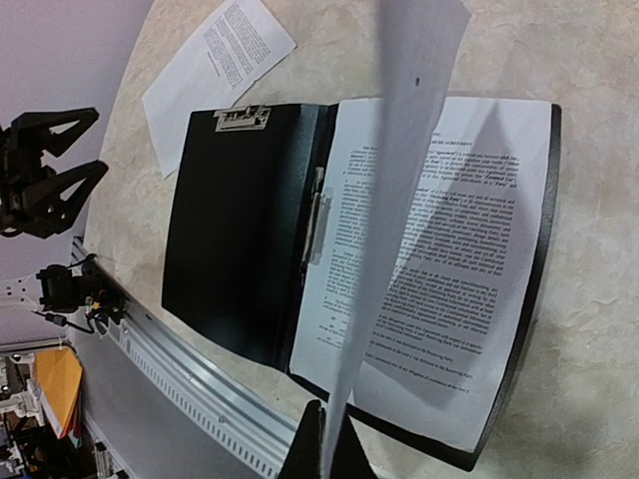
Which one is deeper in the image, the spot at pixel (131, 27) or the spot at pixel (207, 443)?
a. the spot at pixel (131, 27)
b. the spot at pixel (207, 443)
a
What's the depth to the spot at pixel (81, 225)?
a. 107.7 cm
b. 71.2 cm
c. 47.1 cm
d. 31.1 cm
b
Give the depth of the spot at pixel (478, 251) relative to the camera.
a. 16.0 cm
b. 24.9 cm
b
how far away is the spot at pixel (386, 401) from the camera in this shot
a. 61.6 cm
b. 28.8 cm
b
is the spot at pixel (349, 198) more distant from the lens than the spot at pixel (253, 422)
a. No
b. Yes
a
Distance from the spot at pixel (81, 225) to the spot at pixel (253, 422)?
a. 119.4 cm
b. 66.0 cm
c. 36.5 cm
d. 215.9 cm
b
